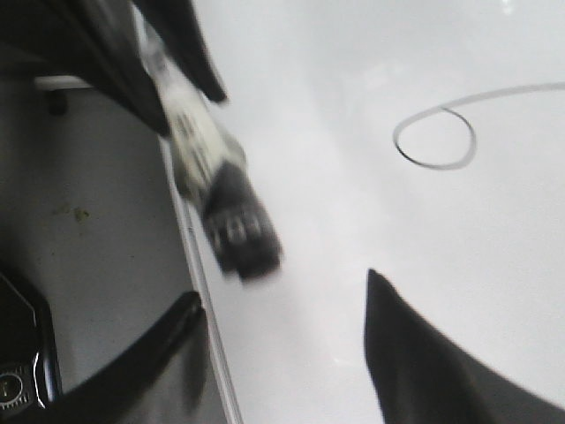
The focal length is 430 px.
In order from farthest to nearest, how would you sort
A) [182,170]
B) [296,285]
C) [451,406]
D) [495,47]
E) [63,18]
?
1. [296,285]
2. [495,47]
3. [182,170]
4. [63,18]
5. [451,406]

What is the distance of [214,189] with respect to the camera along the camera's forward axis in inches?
5.29

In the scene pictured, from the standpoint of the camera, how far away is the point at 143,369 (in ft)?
0.251

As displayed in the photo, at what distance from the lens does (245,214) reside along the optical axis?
0.127 metres

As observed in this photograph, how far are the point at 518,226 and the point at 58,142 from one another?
112.2cm

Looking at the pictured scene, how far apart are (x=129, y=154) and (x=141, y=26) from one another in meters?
1.061

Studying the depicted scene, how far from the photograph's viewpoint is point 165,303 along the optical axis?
108.5 cm

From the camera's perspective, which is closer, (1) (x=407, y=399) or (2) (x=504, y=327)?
(1) (x=407, y=399)

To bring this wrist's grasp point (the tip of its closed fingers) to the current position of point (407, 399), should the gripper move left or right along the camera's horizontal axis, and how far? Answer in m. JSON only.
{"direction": "right", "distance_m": 0.022}

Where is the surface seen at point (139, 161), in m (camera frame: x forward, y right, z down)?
(1.171, -0.375, -0.109)

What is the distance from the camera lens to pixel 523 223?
0.267 meters

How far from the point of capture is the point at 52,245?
1.040 metres

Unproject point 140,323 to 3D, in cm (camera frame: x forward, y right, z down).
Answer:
(105.1, -33.4, 29.3)

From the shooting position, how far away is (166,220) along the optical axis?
1.145m

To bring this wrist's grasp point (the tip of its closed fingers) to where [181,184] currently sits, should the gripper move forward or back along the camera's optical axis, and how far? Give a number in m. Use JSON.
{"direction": "forward", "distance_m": 0.035}

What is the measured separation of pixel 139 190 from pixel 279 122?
2.771ft

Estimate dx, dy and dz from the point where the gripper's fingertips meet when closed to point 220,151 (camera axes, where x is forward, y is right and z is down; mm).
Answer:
(26, -22, -48)

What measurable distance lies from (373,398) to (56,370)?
0.868m

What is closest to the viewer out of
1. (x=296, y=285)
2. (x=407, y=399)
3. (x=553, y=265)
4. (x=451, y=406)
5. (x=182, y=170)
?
(x=451, y=406)

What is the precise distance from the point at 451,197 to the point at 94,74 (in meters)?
0.233

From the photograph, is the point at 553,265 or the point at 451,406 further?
the point at 553,265

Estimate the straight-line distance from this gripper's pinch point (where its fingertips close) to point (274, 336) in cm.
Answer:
27.2

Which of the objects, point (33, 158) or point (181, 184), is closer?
point (181, 184)

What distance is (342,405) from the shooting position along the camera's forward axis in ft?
1.092

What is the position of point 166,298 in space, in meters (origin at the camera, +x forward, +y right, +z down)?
(1.089, -0.283, 0.240)

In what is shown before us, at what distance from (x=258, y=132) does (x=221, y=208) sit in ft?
0.919

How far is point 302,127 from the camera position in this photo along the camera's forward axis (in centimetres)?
37.2
